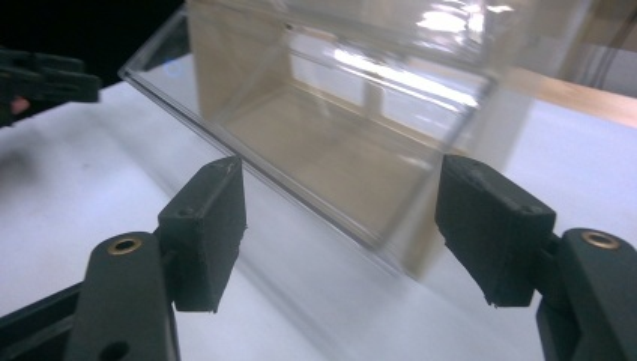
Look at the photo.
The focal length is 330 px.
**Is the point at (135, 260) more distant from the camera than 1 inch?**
Yes

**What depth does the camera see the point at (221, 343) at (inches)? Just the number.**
7.5

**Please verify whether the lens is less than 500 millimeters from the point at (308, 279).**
Yes

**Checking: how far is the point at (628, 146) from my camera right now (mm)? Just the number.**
291

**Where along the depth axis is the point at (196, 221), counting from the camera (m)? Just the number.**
0.069

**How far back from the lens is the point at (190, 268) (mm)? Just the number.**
72

